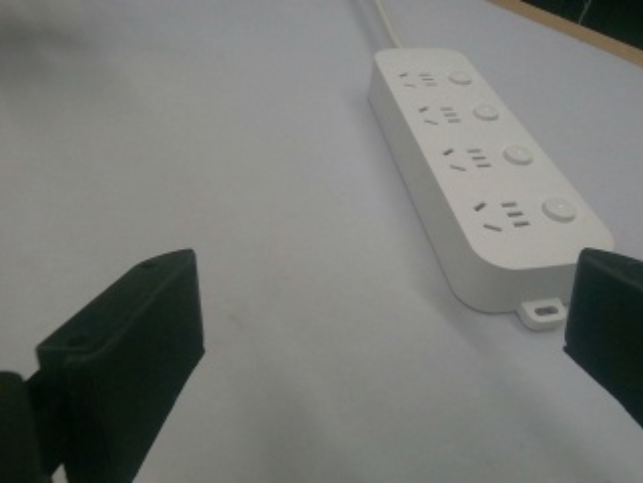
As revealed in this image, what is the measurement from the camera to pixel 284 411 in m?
0.159

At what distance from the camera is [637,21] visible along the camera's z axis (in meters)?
1.420

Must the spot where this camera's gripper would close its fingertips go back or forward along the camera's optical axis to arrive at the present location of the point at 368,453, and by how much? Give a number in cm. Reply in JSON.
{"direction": "forward", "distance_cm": 3.8}

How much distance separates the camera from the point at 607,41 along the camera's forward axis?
0.468 metres

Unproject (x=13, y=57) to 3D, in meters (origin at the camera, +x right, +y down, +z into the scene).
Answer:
(-0.227, -0.136, 0.327)

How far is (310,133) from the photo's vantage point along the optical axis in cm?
28.3

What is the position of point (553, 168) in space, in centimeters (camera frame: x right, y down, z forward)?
(11.7, -3.7, 21.6)

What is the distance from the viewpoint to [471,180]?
20.6 cm

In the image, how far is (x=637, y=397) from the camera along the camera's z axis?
0.252ft

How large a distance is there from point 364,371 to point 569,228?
0.109 metres

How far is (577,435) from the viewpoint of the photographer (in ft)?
0.518

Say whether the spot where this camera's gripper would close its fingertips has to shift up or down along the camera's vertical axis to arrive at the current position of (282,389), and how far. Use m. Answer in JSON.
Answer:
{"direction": "down", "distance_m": 0.049}

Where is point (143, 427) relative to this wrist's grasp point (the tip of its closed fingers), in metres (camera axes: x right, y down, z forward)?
(-0.041, 0.023, -0.041)

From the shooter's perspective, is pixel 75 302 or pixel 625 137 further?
pixel 625 137

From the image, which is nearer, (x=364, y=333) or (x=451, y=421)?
(x=451, y=421)

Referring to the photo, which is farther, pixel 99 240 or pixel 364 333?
pixel 99 240

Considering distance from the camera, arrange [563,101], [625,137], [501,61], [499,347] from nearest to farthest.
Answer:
[499,347] → [625,137] → [563,101] → [501,61]

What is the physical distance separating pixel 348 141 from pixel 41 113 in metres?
0.194

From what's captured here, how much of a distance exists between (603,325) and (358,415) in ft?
0.322

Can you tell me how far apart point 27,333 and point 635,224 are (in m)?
0.303

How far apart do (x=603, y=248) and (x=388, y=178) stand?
0.117 m

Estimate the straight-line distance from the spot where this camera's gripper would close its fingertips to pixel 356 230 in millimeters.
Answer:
113

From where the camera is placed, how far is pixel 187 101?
0.300m

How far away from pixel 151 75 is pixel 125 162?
0.343 feet

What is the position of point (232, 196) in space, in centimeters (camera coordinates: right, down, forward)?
(-4.8, -2.4, 23.7)

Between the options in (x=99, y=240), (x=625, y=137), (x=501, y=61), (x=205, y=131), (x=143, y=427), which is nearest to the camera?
(x=143, y=427)

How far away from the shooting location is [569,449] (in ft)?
0.506
